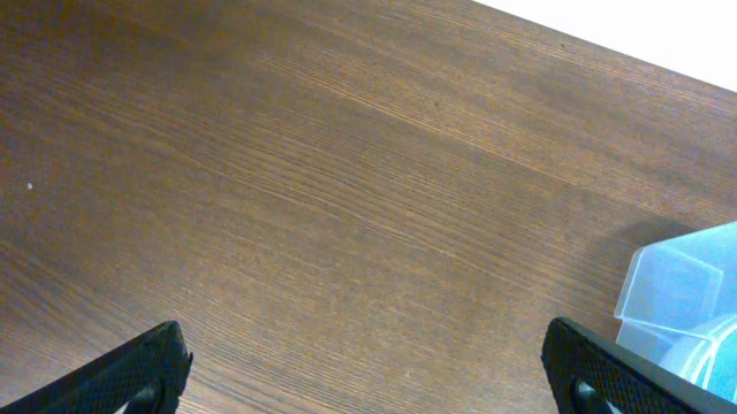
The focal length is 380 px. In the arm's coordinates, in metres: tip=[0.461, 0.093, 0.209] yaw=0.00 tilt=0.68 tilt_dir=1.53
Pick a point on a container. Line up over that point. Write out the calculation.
Container: at (676, 305)
Going straight down, the gripper lands at: (361, 308)
Offset right in the image ≈ 0.260 m
Offset up in the image ≈ 0.004 m
Image right, in the arm's axes = (cos(yaw), sin(yaw)) = (cos(0.00), sin(0.00)) = (1.000, 0.000)
Image up, in the arm's axes = (-sin(yaw), cos(yaw)) = (0.000, 1.000)
Move = offset right × image right + offset up × image up = 0.260 × (1.000, 0.000) + 0.004 × (0.000, 1.000) = (0.260, 0.004) m
New position = tip + move = (0.461, 0.093) + (0.260, 0.004) = (0.721, 0.097) m
Distance to move = √(0.260² + 0.004²) = 0.260 m
Lined up before moving (within 0.02 m)? 0.260 ≥ 0.02, so no
